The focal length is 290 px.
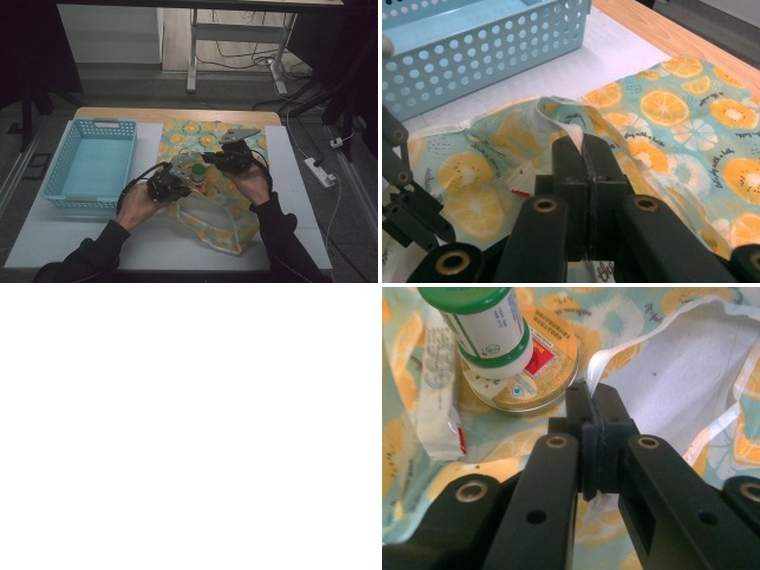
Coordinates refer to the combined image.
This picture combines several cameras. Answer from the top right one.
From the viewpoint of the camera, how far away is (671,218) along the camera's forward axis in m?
0.069

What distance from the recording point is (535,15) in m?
0.299

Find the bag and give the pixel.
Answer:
[549,117]

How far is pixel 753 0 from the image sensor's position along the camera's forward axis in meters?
1.431

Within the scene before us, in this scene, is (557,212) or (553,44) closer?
(557,212)

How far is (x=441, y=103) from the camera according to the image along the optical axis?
12.10 inches

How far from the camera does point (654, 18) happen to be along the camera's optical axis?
476 mm

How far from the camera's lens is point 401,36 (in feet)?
1.269

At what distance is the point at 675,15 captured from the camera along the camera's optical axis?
5.437ft

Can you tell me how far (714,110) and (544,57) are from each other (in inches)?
7.86

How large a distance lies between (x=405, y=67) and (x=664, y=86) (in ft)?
0.878

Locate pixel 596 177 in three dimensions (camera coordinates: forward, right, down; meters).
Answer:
(0.082, 0.007, 0.010)

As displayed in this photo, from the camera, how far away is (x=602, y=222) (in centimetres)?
8.1

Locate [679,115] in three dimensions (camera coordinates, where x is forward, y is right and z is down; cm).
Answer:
(30.8, 11.2, -2.7)

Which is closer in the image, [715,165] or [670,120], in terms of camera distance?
[715,165]

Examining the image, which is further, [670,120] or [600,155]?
[670,120]

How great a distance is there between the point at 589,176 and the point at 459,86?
0.263m

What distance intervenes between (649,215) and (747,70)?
403mm
